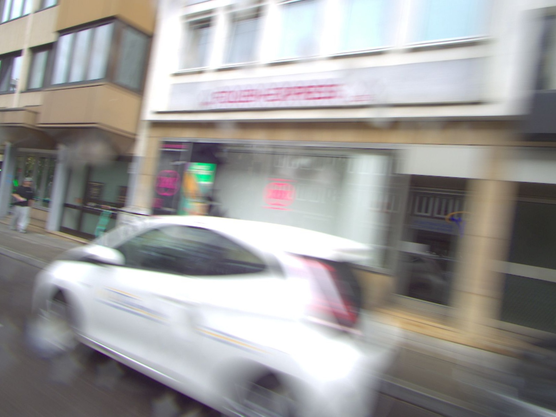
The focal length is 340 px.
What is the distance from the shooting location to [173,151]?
8.11 metres

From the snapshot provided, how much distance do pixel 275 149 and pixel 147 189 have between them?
11.3ft

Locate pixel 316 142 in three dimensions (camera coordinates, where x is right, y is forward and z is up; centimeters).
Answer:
(70, 636, 116)

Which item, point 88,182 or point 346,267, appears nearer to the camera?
point 346,267

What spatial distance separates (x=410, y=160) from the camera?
565 centimetres

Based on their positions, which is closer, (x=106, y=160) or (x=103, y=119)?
(x=103, y=119)

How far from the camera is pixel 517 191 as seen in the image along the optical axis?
5.74m

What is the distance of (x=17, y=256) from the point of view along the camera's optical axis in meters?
6.83

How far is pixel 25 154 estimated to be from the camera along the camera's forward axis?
1337 centimetres

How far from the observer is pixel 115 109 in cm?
830

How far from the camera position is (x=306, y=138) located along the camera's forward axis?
6.55 metres

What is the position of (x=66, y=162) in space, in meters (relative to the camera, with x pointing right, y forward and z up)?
(-6.61, 10.41, 1.40)

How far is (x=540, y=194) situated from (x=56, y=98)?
11013mm

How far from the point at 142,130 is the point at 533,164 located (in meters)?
8.10

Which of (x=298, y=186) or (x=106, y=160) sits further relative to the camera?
(x=106, y=160)

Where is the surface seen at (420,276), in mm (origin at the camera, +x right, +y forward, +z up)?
(3468, 8531, -1608)

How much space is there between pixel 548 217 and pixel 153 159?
7949 millimetres

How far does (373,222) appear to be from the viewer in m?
5.87

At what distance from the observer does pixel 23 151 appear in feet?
43.8

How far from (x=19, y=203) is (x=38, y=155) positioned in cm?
363

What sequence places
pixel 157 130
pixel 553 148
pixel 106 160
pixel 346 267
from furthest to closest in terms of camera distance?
1. pixel 106 160
2. pixel 157 130
3. pixel 553 148
4. pixel 346 267

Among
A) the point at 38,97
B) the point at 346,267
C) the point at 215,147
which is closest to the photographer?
the point at 346,267

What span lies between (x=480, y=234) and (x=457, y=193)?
1.27 meters
